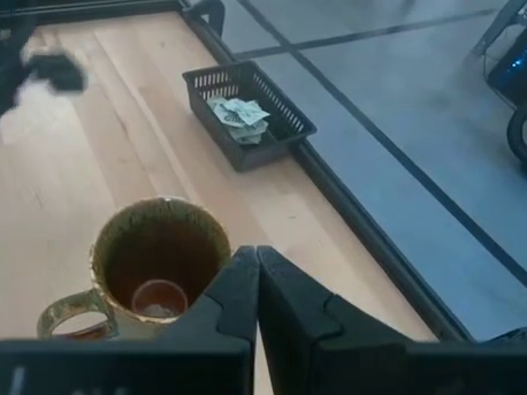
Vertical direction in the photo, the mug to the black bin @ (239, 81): up.
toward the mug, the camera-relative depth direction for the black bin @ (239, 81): closer
